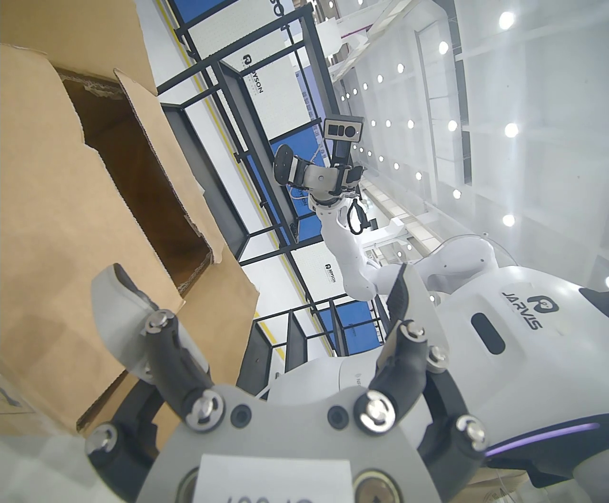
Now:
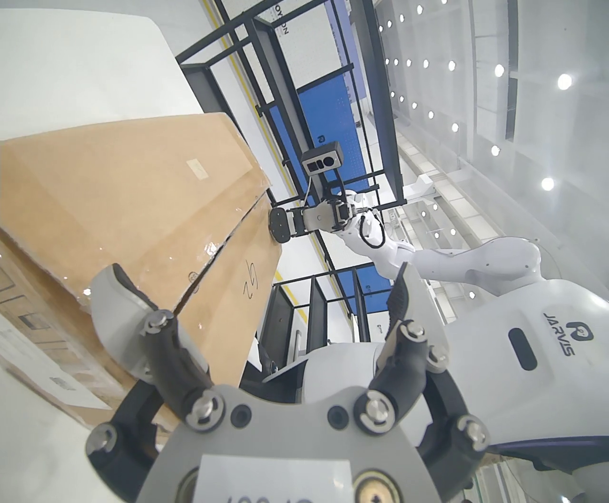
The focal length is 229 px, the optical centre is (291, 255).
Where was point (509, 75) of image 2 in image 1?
[462, 129]
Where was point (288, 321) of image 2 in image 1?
[265, 361]
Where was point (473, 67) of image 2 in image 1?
[429, 124]
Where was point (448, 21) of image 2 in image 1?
[405, 87]
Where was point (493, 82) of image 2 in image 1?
[448, 136]
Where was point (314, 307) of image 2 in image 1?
[293, 344]
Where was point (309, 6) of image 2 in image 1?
[274, 57]
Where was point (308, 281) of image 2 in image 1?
[286, 317]
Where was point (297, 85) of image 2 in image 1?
[269, 136]
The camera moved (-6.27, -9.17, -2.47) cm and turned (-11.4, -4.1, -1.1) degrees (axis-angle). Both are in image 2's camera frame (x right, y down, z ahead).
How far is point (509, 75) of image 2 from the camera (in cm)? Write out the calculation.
In image 1: (462, 129)
Lens distortion: too large to triangulate
Depth ≈ 324.8 cm
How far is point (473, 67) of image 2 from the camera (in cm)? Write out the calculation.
In image 1: (429, 124)
Lens distortion: too large to triangulate
Depth ≈ 369.4 cm
